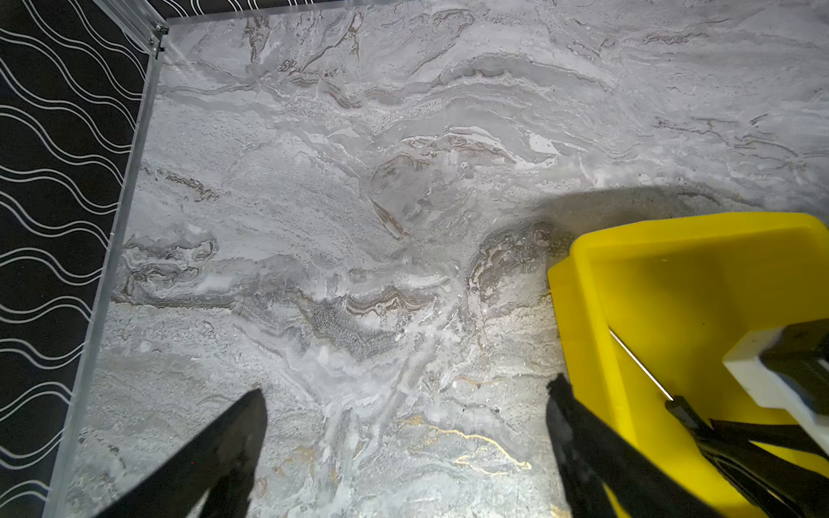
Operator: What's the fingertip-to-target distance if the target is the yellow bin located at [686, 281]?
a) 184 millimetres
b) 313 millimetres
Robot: b
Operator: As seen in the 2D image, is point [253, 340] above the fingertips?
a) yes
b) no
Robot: a
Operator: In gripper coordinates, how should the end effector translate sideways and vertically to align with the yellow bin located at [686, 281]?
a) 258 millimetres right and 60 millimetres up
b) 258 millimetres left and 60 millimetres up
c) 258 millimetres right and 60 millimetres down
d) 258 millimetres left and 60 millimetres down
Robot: c
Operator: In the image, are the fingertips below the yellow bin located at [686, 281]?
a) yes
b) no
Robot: a
